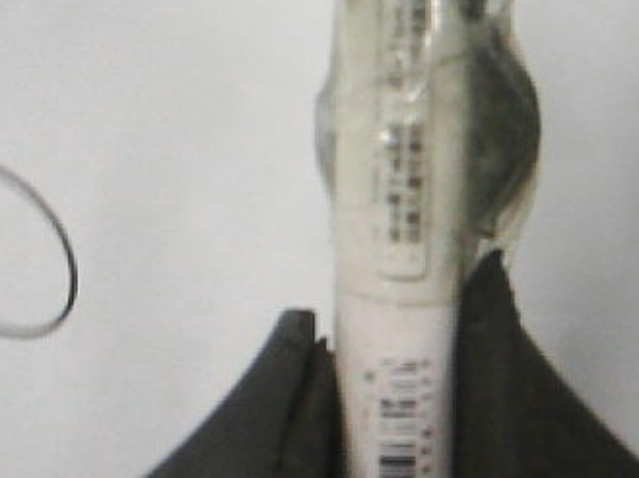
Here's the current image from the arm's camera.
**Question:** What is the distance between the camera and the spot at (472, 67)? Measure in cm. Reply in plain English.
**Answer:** It's roughly 10.5 cm from the lens.

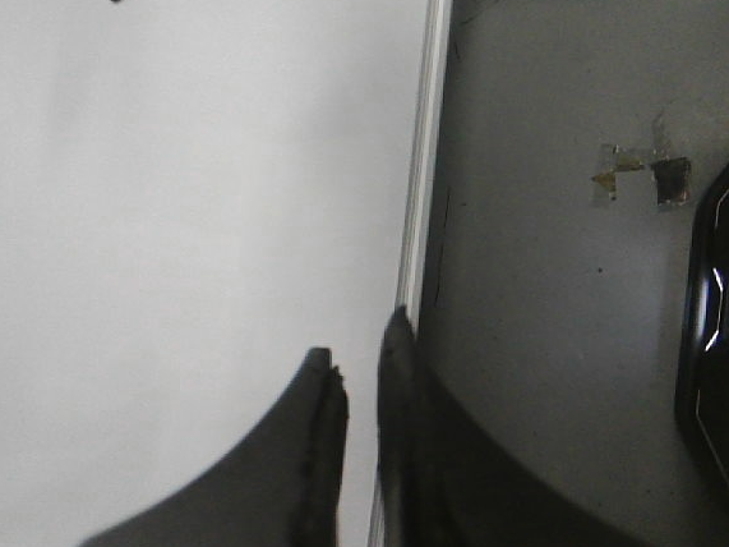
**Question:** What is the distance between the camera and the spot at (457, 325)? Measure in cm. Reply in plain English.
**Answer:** It's roughly 104.5 cm from the lens.

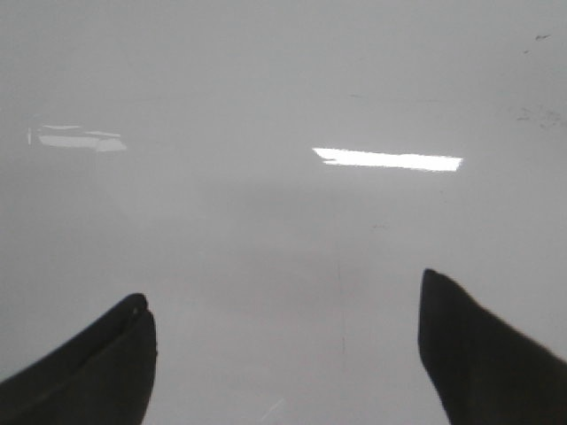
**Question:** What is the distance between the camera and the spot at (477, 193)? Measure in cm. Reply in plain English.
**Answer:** It's roughly 32.6 cm from the lens.

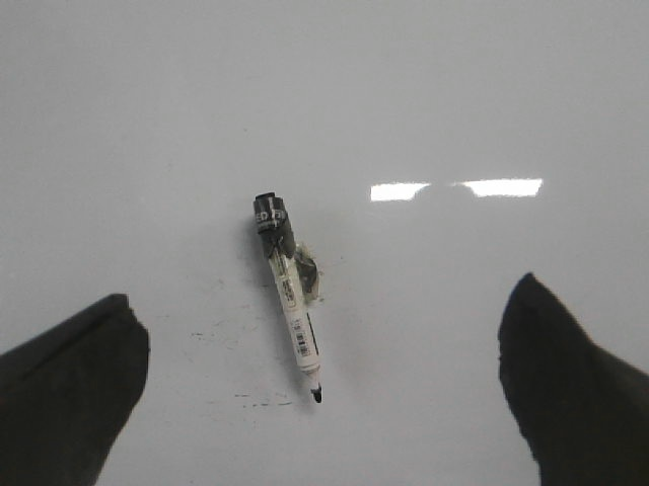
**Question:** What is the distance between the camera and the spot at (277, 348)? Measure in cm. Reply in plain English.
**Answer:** It's roughly 33.9 cm from the lens.

